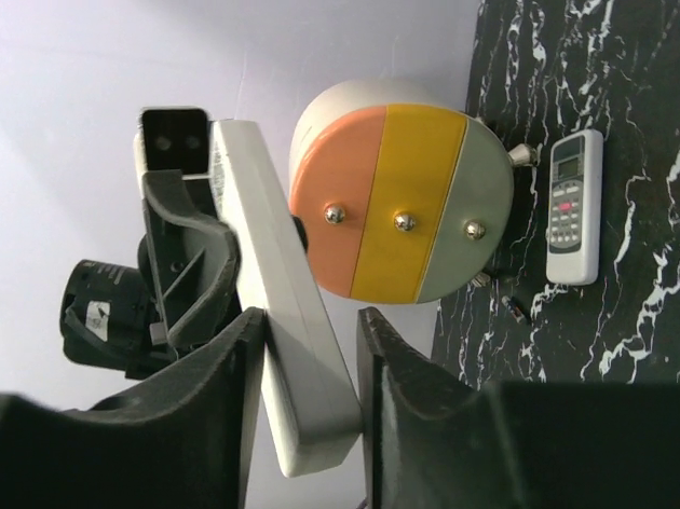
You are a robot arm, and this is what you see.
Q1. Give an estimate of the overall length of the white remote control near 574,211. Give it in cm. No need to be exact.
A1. 13 centimetres

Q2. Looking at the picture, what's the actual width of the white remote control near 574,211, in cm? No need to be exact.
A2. 5 centimetres

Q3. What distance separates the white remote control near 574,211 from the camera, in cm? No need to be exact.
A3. 40 centimetres

